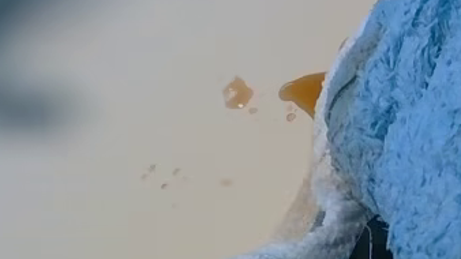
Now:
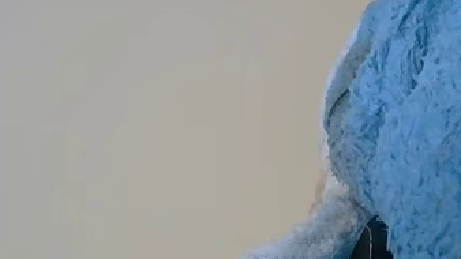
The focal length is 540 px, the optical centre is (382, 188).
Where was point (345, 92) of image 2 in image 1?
moved
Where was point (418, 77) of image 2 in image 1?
moved
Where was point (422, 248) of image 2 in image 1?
moved
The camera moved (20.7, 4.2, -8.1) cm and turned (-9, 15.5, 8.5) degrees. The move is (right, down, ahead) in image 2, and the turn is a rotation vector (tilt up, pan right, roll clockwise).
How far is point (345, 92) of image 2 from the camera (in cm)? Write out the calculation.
Same point in image 1: it moved, so can't triangulate
Estimated depth ≈ 10.7 cm
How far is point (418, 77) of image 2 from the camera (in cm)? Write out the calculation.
Same point in image 1: it moved, so can't triangulate
Estimated depth ≈ 9.4 cm
